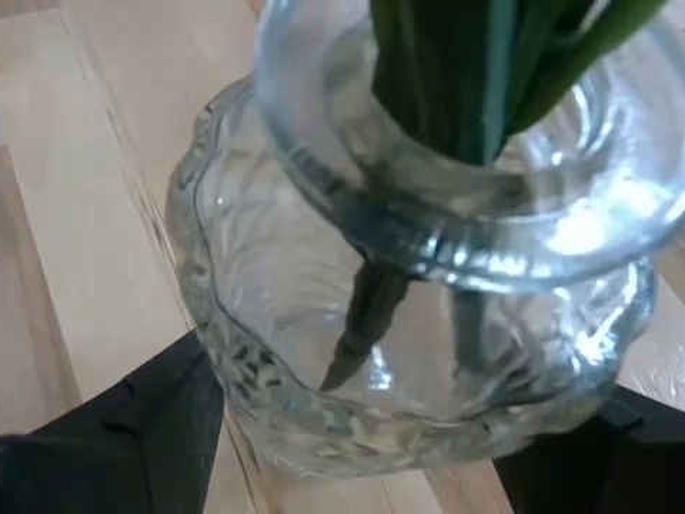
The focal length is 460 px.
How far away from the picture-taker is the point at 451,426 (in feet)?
0.205

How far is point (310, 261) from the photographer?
0.063 m

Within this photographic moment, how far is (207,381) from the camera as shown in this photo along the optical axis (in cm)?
8.4

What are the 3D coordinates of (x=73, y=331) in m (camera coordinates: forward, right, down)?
(0.146, -0.089, 0.025)

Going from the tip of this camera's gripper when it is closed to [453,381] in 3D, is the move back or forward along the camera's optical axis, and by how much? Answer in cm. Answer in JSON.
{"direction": "back", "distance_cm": 4.8}

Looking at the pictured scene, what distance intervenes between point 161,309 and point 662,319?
0.193 m

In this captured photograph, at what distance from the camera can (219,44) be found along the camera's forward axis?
21.1 centimetres

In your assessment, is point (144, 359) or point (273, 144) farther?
point (144, 359)

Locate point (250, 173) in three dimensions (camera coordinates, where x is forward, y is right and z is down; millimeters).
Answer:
(66, -13, -12)

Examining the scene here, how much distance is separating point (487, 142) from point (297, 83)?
2.5 cm

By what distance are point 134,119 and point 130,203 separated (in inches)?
1.61

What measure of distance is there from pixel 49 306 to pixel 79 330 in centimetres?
1.4

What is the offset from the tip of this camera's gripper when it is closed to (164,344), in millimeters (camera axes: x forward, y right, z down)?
(40, -62, 11)

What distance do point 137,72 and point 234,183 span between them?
0.165 meters

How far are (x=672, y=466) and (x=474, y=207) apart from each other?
0.118 feet

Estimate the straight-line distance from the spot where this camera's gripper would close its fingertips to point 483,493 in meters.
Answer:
0.082

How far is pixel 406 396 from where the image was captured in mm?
62

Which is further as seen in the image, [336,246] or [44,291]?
[44,291]

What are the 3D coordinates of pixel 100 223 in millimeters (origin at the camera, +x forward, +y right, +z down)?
(163, -89, -12)

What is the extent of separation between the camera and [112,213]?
16.6 centimetres

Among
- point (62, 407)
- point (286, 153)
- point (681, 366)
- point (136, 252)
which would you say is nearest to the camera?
point (286, 153)

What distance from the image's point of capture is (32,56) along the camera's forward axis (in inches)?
7.43

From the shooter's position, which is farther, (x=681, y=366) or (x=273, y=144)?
(x=681, y=366)

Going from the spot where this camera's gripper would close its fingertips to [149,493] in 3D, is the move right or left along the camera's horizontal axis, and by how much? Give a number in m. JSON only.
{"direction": "left", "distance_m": 0.029}

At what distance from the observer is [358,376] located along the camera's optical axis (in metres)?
0.063

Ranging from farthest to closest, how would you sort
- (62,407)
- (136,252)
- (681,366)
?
(681,366)
(136,252)
(62,407)

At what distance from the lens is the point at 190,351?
0.277 ft
